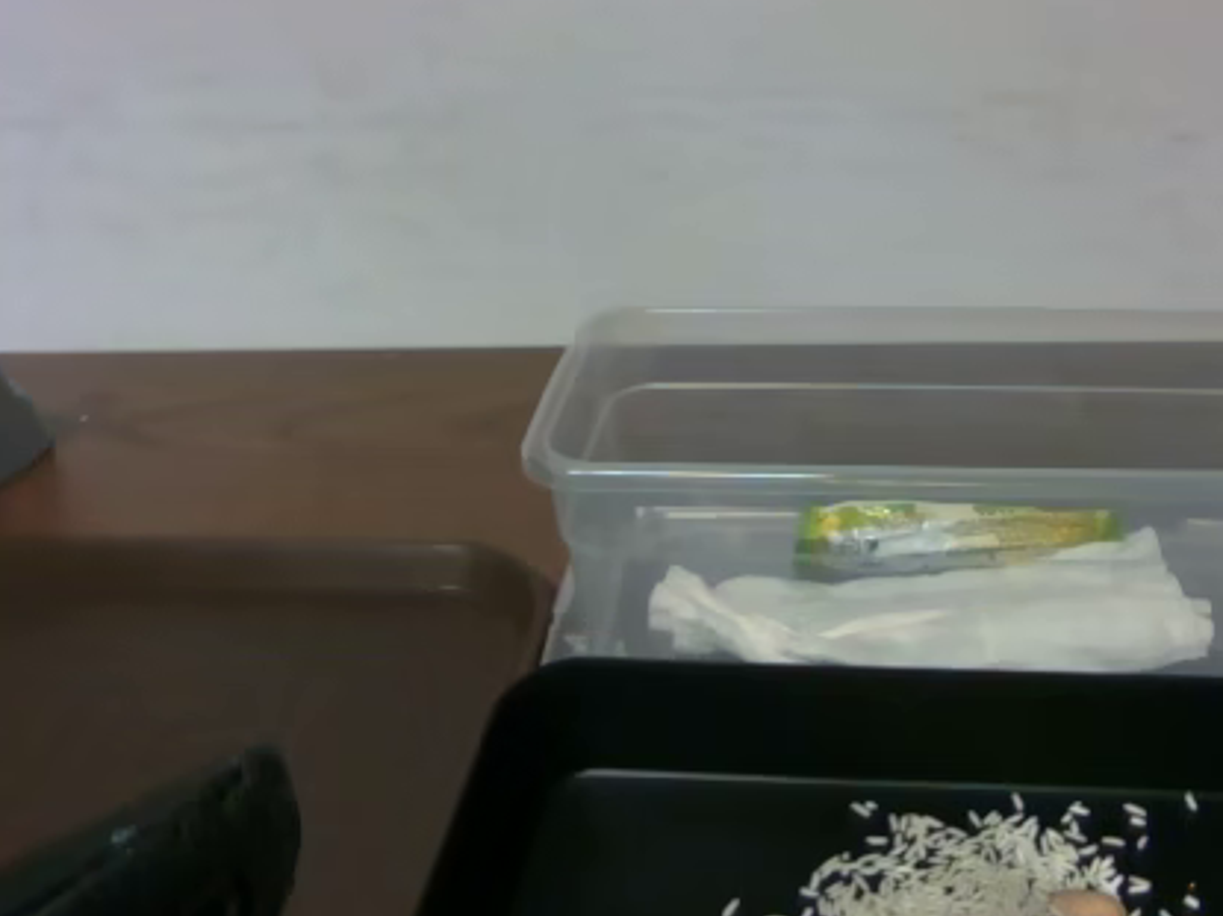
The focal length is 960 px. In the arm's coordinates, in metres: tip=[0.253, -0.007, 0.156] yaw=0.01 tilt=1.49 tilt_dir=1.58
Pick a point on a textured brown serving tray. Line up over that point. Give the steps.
Textured brown serving tray: pixel (51, 673)
Going straight down, the gripper lands: below the image
Gap right in the image ≈ -0.267 m
Gap up in the image ≈ 0.203 m
Image right, in the arm's axes = (cos(yaw), sin(yaw)) = (cos(0.01), sin(0.01)) = (1.000, 0.010)
Image up, in the arm's axes = (-sin(yaw), cos(yaw)) = (-0.010, 1.000)
Move = gap right × image right + gap up × image up = -0.267 × (1.000, 0.010) + 0.203 × (-0.010, 1.000) = (-0.269, 0.200) m
Target = tip + move = (0.253, -0.007) + (-0.269, 0.200) = (-0.016, 0.193) m
Distance to move = √((-0.269)² + 0.200²) = 0.335 m
Lined up before the move (within 0.02 m)? 0.335 ≥ 0.02, so no
